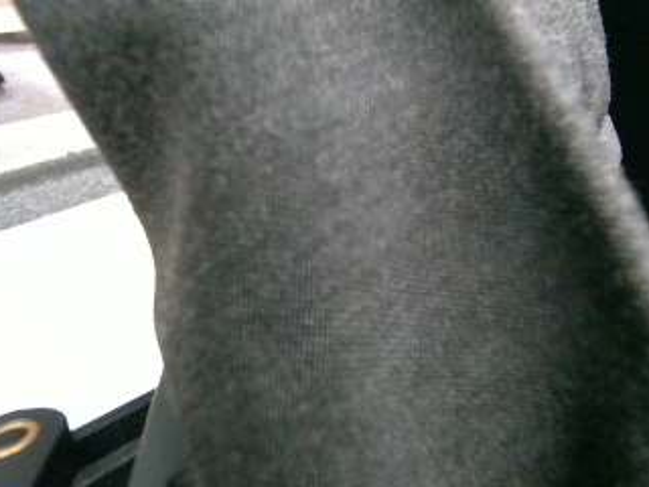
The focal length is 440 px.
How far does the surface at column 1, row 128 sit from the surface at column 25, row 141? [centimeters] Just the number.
8.7
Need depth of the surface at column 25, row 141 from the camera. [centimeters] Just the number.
130.9
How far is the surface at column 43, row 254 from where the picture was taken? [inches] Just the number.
15.5
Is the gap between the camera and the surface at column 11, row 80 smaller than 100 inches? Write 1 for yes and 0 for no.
1
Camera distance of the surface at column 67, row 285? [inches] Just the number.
14.8
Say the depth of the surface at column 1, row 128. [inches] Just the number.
52.2
